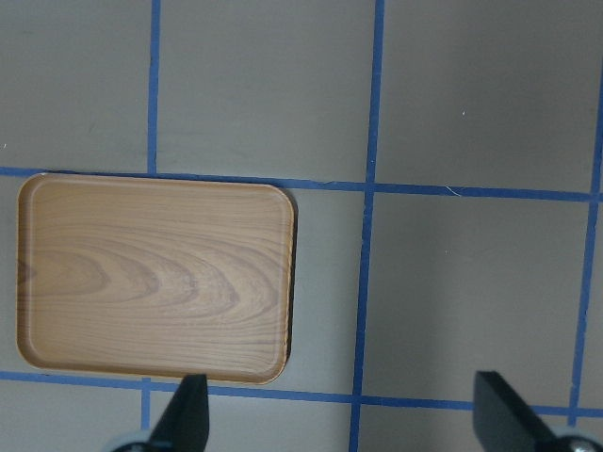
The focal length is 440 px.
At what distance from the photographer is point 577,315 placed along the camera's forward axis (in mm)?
485

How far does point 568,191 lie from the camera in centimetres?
47.7

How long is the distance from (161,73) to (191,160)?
0.331 ft

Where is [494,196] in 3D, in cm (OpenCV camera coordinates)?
(20.9, -3.4, 48.0)

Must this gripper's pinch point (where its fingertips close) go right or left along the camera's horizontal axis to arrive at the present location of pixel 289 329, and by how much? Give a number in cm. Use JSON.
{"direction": "left", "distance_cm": 2.9}

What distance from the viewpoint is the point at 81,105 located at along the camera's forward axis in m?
0.491

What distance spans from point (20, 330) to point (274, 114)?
385 millimetres

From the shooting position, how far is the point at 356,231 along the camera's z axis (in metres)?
0.488

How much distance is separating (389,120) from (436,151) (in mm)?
62

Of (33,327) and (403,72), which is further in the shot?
(33,327)

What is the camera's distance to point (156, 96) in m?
0.487

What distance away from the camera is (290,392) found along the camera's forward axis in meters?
0.502

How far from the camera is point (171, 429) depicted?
113 millimetres

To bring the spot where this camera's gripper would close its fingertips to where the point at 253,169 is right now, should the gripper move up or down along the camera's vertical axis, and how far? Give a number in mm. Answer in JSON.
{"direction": "up", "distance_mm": 122}

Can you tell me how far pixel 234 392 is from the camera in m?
0.504

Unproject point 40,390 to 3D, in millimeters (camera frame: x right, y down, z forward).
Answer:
(-310, 192, 513)

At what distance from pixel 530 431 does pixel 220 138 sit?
1.418 feet

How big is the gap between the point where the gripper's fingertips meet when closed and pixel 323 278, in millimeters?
332

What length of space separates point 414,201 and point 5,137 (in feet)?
1.536

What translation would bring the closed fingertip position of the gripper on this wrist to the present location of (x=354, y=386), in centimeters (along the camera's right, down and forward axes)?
(4.5, 12.4, 33.9)

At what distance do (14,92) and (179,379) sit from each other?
1.234 ft

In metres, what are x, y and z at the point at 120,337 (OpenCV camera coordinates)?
(-0.212, 0.127, 0.505)

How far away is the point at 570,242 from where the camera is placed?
0.480 m
